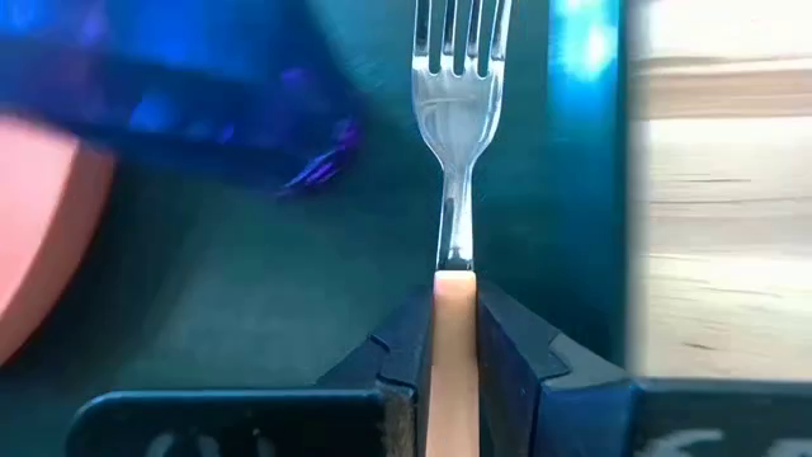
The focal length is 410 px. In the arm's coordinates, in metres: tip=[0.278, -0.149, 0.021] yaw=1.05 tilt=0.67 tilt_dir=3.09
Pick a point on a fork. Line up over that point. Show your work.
Fork: at (457, 127)
Going straight down, the gripper lands at: (452, 300)
Offset right in the image: about 0.004 m
Offset up in the image: about 0.047 m
Image right, in the arm's axes = (cos(yaw), sin(yaw)) = (cos(1.05), sin(1.05)) = (0.498, 0.867)
Image up, in the arm's axes = (-sin(yaw), cos(yaw)) = (-0.867, 0.498)
Move = offset right * image right + offset up * image up = 0.004 * (0.498, 0.867) + 0.047 * (-0.867, 0.498) = (-0.039, 0.027) m
Target = tip + move = (0.278, -0.149) + (-0.039, 0.027) = (0.239, -0.122) m
Distance to move = sqrt((-0.039)^2 + 0.027^2) = 0.047 m
Lined up before the move (within 0.02 m)? 0.047 >= 0.02, so no
